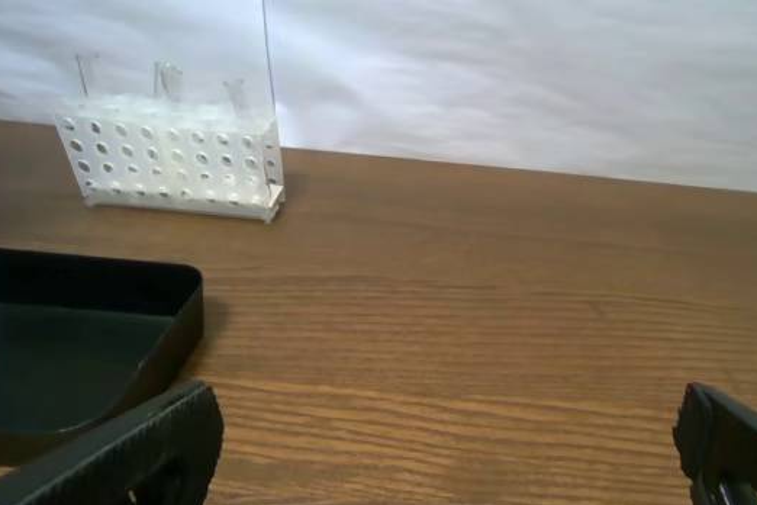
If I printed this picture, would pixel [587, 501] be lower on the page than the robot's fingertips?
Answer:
Yes.
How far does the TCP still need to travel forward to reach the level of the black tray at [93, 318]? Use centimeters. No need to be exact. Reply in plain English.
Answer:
Measured along the approach axis, the fingertips are short of the black tray at [93, 318] by 20 cm.
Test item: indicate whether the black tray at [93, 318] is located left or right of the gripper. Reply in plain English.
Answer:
Measured against the claw, the black tray at [93, 318] lies left.
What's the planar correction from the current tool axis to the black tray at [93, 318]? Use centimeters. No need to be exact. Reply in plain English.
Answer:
The in-plane displacement from the gripper axis to the black tray at [93, 318] amounts to 25 cm left and 12 cm down.
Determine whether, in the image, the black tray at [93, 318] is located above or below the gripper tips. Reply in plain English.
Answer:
The black tray at [93, 318] appears above the gripper tips in the image.
